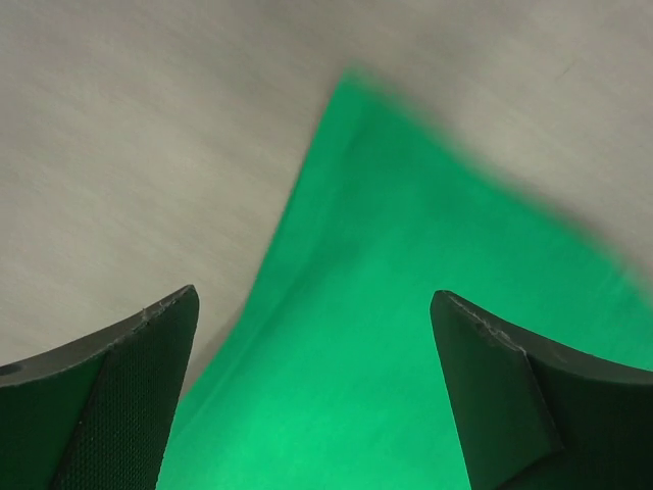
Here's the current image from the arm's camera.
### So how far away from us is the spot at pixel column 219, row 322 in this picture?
28.7 cm

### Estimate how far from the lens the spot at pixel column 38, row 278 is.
28.5 cm

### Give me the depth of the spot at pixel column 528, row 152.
22.4 cm

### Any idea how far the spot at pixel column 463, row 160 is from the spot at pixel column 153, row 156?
18.4 cm

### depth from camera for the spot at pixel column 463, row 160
22.8 cm

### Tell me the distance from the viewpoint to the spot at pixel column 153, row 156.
24.3 cm

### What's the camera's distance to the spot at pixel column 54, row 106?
23.6 cm

